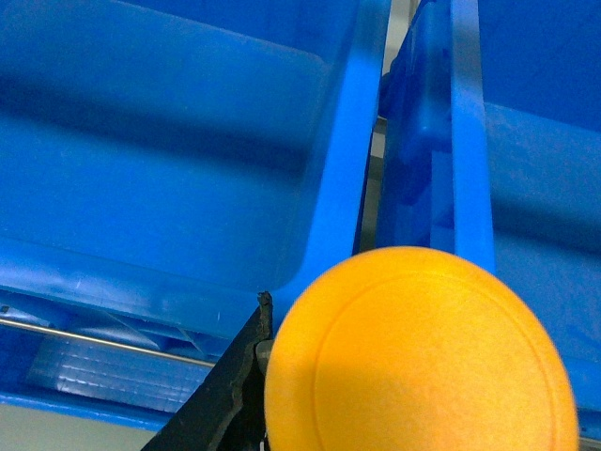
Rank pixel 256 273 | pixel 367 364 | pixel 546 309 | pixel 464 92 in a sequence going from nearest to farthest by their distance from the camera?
pixel 367 364 < pixel 464 92 < pixel 256 273 < pixel 546 309

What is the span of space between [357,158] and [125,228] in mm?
212

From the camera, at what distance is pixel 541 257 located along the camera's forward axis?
1.117ft

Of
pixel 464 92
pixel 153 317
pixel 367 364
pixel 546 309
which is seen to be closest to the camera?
pixel 367 364

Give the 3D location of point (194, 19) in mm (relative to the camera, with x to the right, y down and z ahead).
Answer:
(-111, -217, 379)

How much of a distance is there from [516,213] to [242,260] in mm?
260

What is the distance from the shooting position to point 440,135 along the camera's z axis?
0.575 feet

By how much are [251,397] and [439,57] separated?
7.86 inches

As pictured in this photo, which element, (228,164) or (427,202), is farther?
(228,164)

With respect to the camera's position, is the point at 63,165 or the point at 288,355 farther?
the point at 63,165

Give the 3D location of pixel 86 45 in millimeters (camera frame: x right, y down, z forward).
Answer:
(-205, -177, 354)

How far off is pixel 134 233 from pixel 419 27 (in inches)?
9.70

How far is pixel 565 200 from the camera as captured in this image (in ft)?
1.217

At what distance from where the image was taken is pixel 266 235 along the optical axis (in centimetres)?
30.0

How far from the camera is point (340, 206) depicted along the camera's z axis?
134 millimetres

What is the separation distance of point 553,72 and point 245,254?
1.107 feet

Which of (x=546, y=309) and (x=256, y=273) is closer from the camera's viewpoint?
(x=256, y=273)

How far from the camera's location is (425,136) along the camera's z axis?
0.180m

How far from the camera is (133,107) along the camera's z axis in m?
0.335

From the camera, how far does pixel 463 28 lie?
19.4cm

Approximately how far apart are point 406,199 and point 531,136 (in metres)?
0.271

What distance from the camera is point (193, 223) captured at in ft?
0.971

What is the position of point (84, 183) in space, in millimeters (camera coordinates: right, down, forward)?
(-174, -39, 297)
